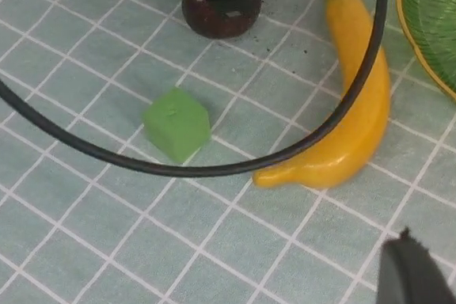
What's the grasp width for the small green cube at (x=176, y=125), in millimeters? Something like 48 mm.
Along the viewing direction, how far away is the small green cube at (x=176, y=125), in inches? 19.9 in or so.
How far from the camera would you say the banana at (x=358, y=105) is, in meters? That's 0.498 m.
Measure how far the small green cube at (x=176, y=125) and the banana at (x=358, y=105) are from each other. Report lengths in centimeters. Roughly 12.7 cm in a straight line.
